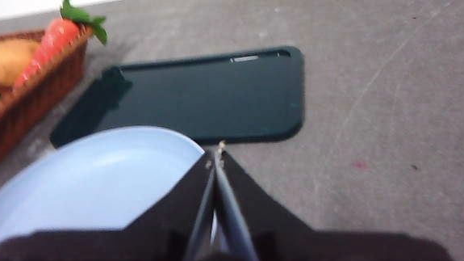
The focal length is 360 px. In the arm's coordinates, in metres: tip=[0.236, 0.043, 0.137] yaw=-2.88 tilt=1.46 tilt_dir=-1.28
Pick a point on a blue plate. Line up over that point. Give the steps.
Blue plate: at (88, 196)
Going straight down, the gripper lands: below the image
Gap right in the image ≈ -0.135 m
Gap up in the image ≈ 0.138 m
Image right, in the arm's axes = (cos(yaw), sin(yaw)) = (cos(-2.88), sin(-2.88)) = (-0.966, -0.259)
Image up, in the arm's axes = (-sin(yaw), cos(yaw)) = (0.259, -0.966)
Move = gap right · image right + gap up · image up = -0.135 · (-0.966, -0.259) + 0.138 · (0.259, -0.966) = (0.166, -0.098) m
New position = tip + move = (0.236, 0.043) + (0.166, -0.098) = (0.402, -0.055) m
Distance to move = √(0.166² + (-0.098)²) = 0.193 m
Lined up before moving (within 0.02 m)? 0.193 ≥ 0.02, so no
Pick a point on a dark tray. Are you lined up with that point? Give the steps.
Dark tray: at (209, 94)
Going straight down, the gripper lands: below the image
Gap right in the image ≈ -0.028 m
Gap up in the image ≈ 0.254 m
Image right, in the arm's axes = (cos(yaw), sin(yaw)) = (cos(-2.88), sin(-2.88)) = (-0.966, -0.259)
Image up, in the arm's axes = (-sin(yaw), cos(yaw)) = (0.259, -0.966)
Move = gap right · image right + gap up · image up = -0.028 · (-0.966, -0.259) + 0.254 · (0.259, -0.966) = (0.093, -0.238) m
New position = tip + move = (0.236, 0.043) + (0.093, -0.238) = (0.329, -0.195) m
Distance to move = √(0.093² + (-0.238)²) = 0.256 m
Lined up (within 0.02 m)? 0.256 ≥ 0.02, so no
